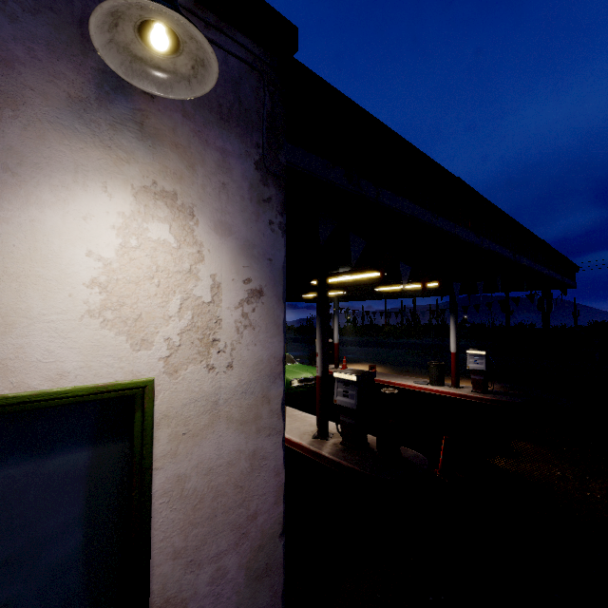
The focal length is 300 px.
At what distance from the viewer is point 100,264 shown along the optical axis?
1.49 metres

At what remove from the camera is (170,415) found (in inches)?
65.9

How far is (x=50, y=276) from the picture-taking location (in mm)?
1362

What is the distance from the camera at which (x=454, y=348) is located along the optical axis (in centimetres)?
1187

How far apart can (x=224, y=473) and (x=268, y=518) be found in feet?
1.70

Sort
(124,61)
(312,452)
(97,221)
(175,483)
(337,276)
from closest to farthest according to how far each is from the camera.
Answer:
(124,61) → (97,221) → (175,483) → (312,452) → (337,276)

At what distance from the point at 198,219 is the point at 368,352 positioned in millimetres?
23570

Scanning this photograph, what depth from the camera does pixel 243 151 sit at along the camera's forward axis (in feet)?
6.72

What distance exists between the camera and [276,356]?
7.09 feet

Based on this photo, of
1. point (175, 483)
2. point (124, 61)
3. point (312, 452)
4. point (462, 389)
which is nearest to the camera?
point (124, 61)

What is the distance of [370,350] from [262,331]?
25214mm

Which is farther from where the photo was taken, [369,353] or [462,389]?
[369,353]

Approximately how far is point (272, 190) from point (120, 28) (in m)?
1.15

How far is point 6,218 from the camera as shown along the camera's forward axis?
1274 mm

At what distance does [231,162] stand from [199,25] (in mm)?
826

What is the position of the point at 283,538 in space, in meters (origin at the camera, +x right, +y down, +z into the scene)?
(-0.14, 1.65, 2.14)

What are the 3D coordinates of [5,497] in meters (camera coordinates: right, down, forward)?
(-1.26, 0.81, 1.28)

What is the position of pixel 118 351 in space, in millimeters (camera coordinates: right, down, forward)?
(-930, 240, 1522)

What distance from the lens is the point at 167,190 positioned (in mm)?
1711

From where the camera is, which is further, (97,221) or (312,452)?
(312,452)

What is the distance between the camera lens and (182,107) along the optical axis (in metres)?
1.79

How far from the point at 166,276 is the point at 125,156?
2.12 ft

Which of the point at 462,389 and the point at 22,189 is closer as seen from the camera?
the point at 22,189
